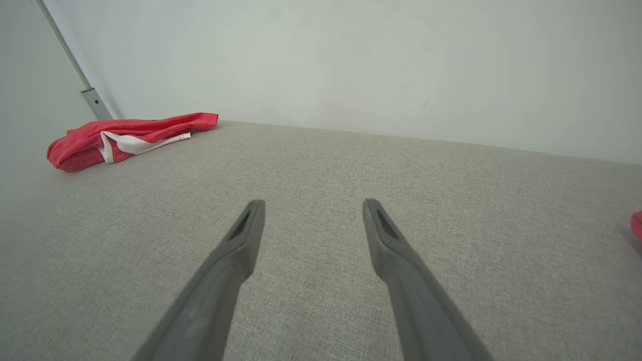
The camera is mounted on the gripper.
Prompt: What's the camera depth reading for the surface at (x=565, y=64)? Answer in meters.
Response: 0.349

Prompt: Camera-to-surface at (x=529, y=206) range? Answer in meters.
Response: 0.218

Prompt: From this vantage point, how far off is the surface at (x=449, y=238)? Answer in meters.
Response: 0.197

Prompt: How far away does the surface at (x=467, y=174) sit from the point where this was shot? Answer in meters.
Response: 0.267

Prompt: Tell me the distance between the surface at (x=467, y=174) and the surface at (x=529, y=206). Answer in meters.
Response: 0.064

